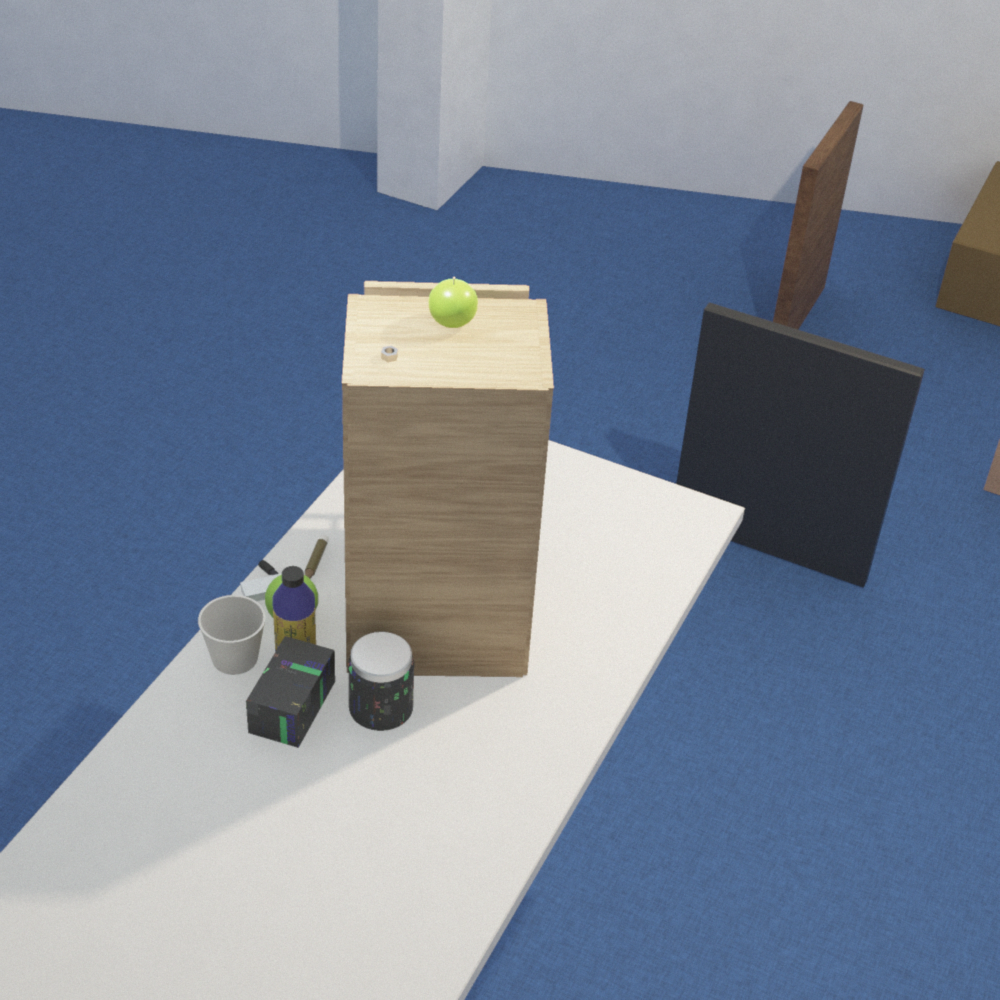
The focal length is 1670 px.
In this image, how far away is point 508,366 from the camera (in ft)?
6.701

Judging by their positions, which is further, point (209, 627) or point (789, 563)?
point (789, 563)

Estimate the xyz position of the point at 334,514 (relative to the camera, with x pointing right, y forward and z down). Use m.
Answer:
(-0.256, 2.581, 0.022)

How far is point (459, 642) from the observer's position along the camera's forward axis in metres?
2.295

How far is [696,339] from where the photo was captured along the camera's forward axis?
449.2cm

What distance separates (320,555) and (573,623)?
1.285ft

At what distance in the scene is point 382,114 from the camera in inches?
188.76

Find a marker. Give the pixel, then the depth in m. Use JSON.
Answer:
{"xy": [316, 556], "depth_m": 2.486}

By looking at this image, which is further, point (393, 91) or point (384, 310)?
point (393, 91)

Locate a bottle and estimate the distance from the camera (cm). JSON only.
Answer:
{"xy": [294, 608], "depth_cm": 226.5}

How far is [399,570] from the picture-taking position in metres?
2.202

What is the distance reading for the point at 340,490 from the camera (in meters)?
2.624

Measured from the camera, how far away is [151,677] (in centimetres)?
348.2

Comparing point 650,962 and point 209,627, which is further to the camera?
point 650,962

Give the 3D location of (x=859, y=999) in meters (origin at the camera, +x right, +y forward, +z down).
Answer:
(0.643, 2.990, 0.894)

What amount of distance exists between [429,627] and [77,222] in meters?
2.896

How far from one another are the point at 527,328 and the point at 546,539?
0.537 metres

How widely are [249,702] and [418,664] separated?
0.825ft

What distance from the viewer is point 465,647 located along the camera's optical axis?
2.302m
